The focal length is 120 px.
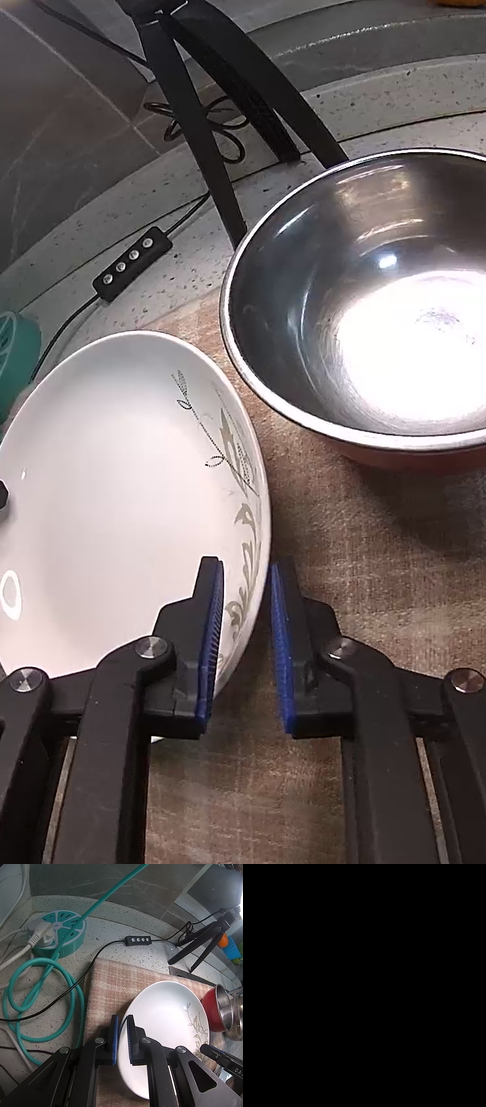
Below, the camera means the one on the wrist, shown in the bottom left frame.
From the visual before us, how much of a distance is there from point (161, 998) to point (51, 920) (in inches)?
9.77

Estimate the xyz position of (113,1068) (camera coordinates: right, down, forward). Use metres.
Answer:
(-0.011, 0.102, 0.116)

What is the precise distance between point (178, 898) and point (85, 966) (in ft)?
1.224

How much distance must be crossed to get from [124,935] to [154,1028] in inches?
8.25

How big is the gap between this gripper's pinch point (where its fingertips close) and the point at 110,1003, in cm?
2.9

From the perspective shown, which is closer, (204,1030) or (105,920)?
(204,1030)

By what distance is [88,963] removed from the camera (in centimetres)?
19.5

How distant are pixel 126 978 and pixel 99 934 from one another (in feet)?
0.411

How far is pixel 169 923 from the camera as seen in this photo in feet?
0.857

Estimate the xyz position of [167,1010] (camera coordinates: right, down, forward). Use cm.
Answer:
(7.2, 4.0, 16.8)

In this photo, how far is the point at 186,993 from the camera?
173 millimetres

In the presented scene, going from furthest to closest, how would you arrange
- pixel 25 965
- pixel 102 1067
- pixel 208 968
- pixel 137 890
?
pixel 208 968 → pixel 137 890 → pixel 102 1067 → pixel 25 965

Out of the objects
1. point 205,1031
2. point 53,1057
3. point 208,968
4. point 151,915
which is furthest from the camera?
point 208,968

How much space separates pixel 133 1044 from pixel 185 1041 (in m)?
0.149

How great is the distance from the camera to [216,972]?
39.3 centimetres

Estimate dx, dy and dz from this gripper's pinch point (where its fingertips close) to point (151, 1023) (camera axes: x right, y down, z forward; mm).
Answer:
(43, 17, 24)

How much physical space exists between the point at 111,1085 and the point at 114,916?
329mm

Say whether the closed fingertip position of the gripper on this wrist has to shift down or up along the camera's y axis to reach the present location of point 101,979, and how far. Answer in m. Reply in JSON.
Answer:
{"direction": "up", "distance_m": 0.047}

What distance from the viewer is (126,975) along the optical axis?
0.177 metres

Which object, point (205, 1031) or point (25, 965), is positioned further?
point (205, 1031)

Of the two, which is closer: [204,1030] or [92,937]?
[204,1030]

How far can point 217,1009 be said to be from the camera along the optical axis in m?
0.154

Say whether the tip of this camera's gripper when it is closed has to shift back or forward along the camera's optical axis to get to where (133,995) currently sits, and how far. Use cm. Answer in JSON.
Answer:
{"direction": "forward", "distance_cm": 3.8}

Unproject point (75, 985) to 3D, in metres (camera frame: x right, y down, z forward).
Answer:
(-0.062, 0.000, 0.147)

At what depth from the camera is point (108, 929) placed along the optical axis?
243 millimetres

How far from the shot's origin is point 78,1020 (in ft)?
0.509

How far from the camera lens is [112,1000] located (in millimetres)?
152
